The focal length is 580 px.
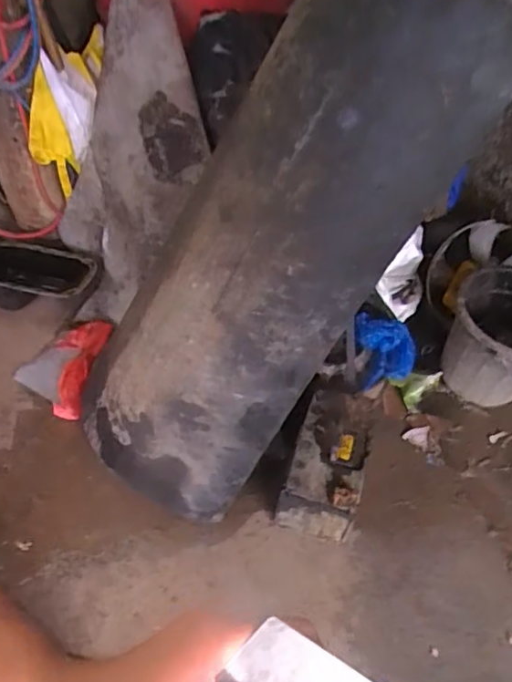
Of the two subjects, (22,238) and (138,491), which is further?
(22,238)

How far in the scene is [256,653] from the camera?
0.25m

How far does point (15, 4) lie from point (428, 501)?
5.037ft

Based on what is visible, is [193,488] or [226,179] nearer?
[226,179]

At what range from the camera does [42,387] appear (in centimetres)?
156.5

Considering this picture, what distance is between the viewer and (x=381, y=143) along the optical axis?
867mm

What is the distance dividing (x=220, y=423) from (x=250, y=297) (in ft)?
0.98

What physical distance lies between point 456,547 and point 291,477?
1.425ft

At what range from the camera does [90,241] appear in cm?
181.0

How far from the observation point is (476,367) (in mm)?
1400

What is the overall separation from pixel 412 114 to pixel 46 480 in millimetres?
1153

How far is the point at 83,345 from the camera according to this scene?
165.3cm

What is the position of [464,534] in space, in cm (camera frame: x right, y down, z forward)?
(48.3, 45.2, 131.6)

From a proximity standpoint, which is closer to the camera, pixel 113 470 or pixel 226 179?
pixel 226 179

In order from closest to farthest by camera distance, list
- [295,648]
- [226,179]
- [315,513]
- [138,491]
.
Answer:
[295,648] → [226,179] → [315,513] → [138,491]

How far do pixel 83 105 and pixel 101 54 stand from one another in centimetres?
14.8

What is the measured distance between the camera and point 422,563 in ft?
4.14

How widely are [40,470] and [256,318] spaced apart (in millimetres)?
761

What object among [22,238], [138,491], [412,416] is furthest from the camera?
[22,238]

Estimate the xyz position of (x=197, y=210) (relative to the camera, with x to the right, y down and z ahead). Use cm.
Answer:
(-11.0, -24.3, 111.4)

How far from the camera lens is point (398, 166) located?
87.5 centimetres

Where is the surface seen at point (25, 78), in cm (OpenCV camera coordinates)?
(-55.7, -62.8, 145.5)

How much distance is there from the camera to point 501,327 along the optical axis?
1670mm
